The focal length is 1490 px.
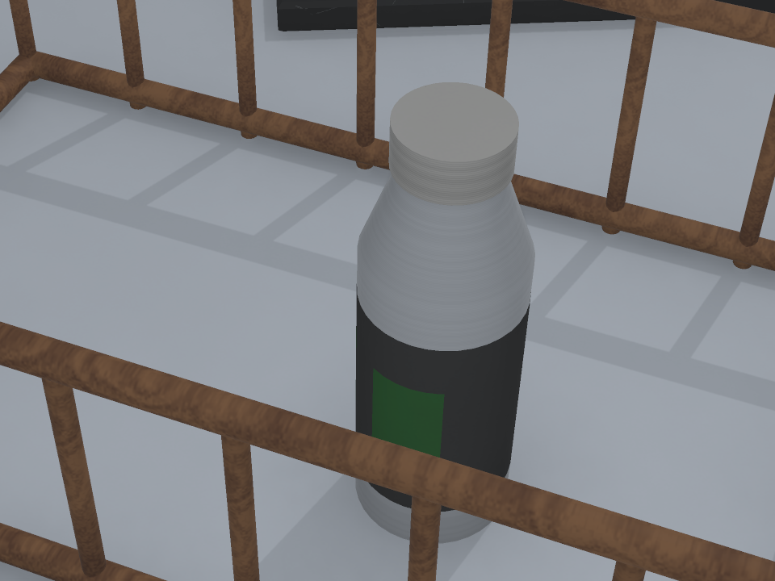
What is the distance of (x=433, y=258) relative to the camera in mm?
352

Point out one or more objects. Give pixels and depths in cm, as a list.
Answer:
- bottle (443, 294): 35.6 cm

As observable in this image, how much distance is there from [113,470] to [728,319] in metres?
0.204

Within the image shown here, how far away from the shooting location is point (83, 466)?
370 mm

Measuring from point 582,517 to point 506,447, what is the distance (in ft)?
0.331

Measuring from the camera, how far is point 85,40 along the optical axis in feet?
1.951

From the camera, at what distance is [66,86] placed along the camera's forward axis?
22.55 inches

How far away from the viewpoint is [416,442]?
393mm

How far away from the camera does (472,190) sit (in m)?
0.341

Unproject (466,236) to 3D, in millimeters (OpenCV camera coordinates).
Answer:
(19, -13, 350)

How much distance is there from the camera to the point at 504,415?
0.396m

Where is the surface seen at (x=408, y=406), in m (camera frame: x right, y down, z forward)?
(0.006, 0.030, 0.384)

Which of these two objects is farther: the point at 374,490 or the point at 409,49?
the point at 409,49

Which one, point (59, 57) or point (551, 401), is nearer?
point (551, 401)

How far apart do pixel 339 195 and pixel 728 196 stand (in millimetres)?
140

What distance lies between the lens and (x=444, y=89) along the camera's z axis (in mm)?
354

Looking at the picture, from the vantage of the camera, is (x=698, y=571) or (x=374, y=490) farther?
(x=374, y=490)

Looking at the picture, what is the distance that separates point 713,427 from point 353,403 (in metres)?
0.111
